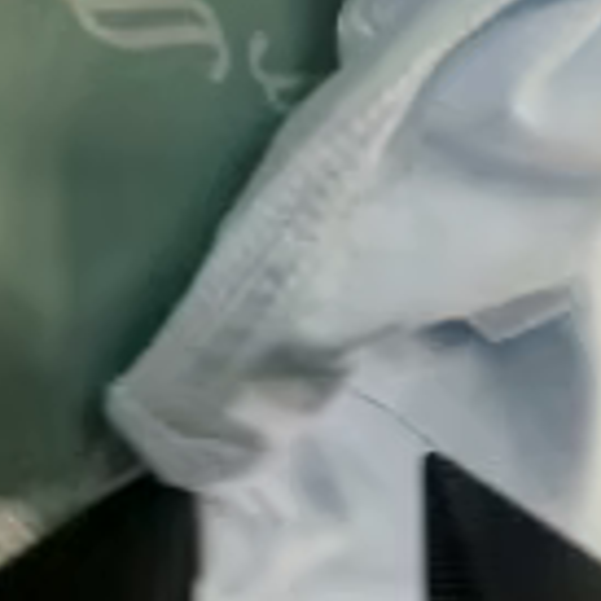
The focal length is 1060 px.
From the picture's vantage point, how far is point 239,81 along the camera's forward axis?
0.141m

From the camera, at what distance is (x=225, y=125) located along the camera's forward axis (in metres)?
0.143

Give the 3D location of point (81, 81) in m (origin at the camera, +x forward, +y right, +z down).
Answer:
(0.122, -0.025, -0.025)

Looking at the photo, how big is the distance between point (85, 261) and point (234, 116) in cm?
2.8

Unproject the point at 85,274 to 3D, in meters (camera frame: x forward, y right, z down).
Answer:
(0.137, -0.028, -0.003)

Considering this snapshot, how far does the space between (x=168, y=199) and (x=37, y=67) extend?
29mm

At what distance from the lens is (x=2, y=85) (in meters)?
0.115

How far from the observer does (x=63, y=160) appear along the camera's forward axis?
0.414ft

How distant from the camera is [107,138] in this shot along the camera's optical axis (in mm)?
129

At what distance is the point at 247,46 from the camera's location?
0.138m

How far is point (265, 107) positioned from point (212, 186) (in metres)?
0.013

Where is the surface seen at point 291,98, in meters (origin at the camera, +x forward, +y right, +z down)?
(0.150, -0.001, -0.028)

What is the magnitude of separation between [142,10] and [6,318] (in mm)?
41

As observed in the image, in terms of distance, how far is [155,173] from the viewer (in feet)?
0.452

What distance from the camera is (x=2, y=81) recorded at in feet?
0.377

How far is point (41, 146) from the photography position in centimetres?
12.3
